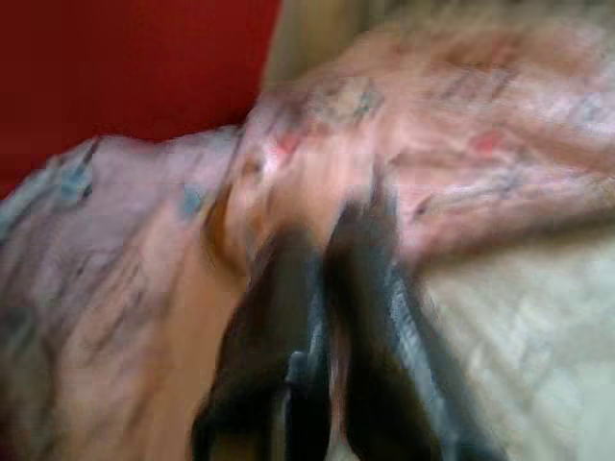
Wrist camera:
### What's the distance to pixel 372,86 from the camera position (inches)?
33.8 inches.

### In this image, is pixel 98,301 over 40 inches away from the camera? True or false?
False.

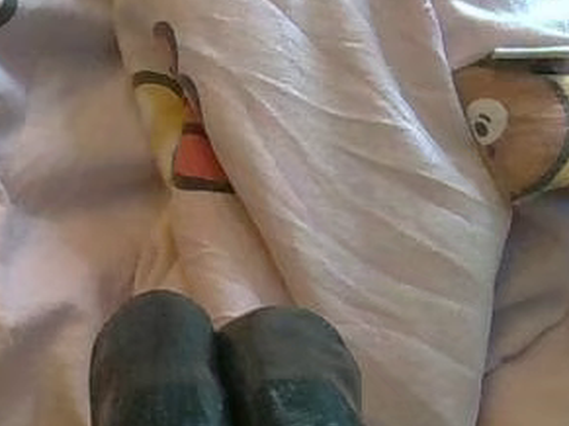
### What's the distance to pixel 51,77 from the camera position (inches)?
9.9 inches.

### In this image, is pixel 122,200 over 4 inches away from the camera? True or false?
True.

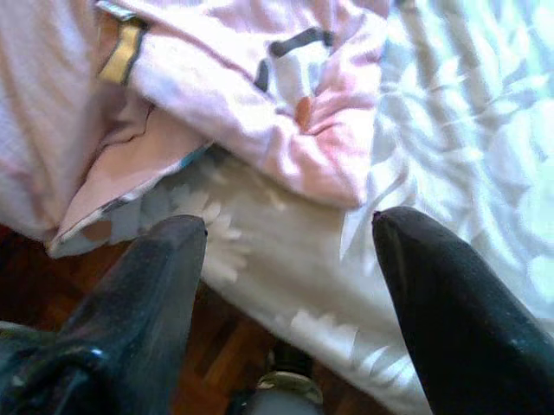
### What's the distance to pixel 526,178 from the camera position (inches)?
9.2 inches.

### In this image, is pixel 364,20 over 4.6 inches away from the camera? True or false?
True.

